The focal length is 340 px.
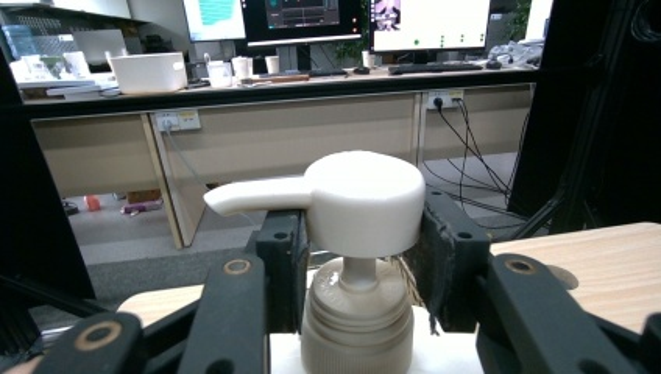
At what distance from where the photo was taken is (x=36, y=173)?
3.195 feet

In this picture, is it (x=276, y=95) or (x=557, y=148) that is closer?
(x=276, y=95)

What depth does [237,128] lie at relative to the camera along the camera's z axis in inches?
57.64

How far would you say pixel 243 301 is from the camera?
0.06 meters

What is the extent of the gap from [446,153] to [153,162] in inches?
52.42

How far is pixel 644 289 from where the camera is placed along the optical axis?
0.40 meters

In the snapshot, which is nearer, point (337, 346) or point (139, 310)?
point (337, 346)

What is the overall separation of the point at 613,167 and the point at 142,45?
5.42 meters

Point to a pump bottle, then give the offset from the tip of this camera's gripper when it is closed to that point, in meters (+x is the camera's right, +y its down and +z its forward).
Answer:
(357, 328), offset (-0.002, 0.030, -0.024)

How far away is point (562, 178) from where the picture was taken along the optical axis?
1.25 metres

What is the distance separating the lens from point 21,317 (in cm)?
108.1

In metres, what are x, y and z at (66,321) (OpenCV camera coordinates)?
(-0.955, 0.486, 1.212)

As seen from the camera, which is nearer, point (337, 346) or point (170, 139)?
point (337, 346)

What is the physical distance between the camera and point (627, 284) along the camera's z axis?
40.4cm

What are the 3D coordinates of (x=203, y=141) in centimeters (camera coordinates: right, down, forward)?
(-55.2, -20.2, 146.9)

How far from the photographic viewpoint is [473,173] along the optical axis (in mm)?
1683

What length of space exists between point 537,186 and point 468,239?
4.830ft
